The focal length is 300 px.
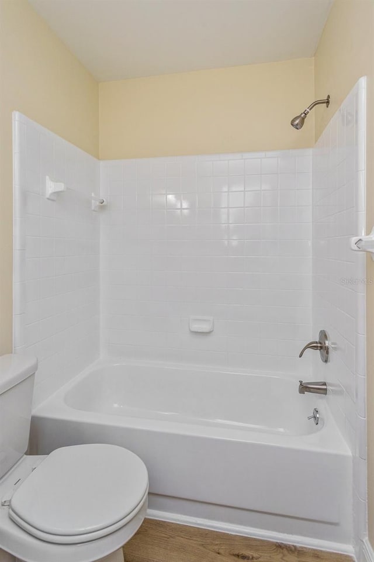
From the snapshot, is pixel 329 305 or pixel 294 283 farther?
pixel 294 283

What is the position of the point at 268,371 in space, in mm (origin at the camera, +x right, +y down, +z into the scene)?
(558, 620, 2045)

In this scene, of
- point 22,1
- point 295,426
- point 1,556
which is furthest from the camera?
point 295,426

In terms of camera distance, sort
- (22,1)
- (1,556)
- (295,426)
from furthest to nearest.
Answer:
(295,426)
(22,1)
(1,556)

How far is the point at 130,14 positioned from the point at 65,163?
2.80 feet

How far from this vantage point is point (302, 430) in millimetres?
1802

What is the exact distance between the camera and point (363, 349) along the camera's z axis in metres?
1.15

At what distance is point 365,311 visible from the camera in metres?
1.14

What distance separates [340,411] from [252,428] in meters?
0.73

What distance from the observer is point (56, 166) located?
1.71m

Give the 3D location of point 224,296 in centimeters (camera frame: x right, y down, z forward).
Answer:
(27, 11, 210)

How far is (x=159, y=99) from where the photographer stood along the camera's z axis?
2148 mm

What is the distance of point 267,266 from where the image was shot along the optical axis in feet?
6.66

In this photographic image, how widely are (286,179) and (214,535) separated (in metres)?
2.00

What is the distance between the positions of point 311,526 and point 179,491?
23.4 inches

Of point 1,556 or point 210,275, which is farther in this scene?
point 210,275

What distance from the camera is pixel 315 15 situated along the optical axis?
62.7 inches

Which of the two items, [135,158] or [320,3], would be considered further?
[135,158]

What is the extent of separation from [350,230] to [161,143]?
149 centimetres

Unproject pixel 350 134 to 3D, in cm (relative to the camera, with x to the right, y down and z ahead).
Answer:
(67, -60, 122)

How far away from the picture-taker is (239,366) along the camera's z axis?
2102mm

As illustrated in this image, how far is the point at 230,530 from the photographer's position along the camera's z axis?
4.52 feet

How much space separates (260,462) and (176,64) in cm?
239
